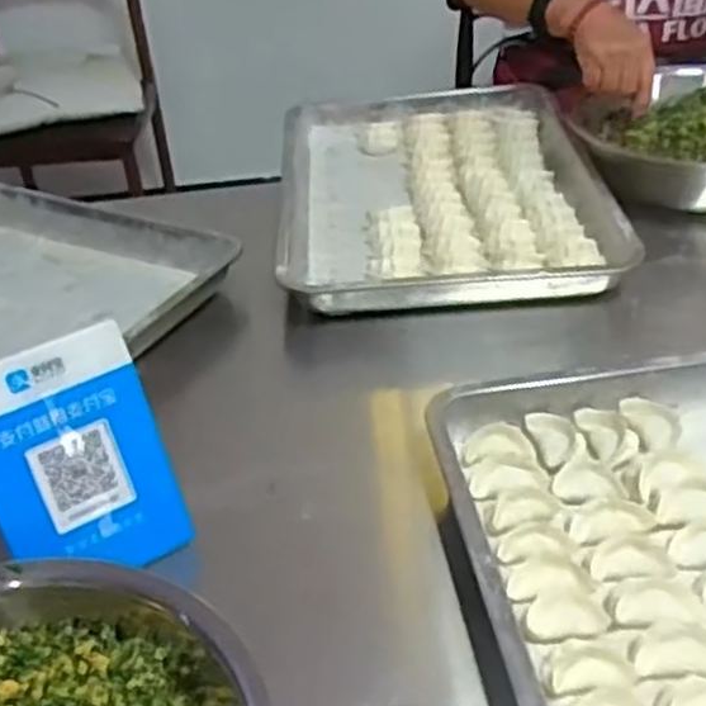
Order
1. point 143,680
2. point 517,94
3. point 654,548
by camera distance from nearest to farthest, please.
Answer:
point 143,680 < point 654,548 < point 517,94

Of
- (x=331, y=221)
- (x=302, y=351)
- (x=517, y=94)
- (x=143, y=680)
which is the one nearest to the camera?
(x=143, y=680)

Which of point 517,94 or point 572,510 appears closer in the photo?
point 572,510

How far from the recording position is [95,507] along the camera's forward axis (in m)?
0.607

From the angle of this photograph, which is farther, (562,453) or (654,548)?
(562,453)

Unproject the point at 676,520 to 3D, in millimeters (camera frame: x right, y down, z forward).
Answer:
(217, 113, 613)

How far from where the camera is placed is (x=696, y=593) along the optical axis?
563 mm

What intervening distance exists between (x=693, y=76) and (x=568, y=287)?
1.224 feet

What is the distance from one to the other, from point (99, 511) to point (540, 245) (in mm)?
535

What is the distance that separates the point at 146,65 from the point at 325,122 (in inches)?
46.80

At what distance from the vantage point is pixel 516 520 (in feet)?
2.026

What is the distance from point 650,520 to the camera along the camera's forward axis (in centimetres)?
61.9

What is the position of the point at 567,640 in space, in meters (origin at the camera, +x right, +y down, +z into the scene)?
(0.128, 0.172, 0.538)

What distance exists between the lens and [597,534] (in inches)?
23.77

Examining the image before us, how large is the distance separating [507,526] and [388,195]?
58.6 cm

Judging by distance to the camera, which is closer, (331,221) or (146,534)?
(146,534)

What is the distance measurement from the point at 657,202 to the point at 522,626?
26.77 inches

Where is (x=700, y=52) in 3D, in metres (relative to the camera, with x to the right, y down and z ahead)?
(0.501, -0.433, 1.361)

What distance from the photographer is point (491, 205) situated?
1008 millimetres

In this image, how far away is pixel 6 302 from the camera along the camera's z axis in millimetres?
969

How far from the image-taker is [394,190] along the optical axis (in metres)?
1.118

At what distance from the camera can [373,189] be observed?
112.5 centimetres

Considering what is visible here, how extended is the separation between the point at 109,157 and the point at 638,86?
4.288 feet
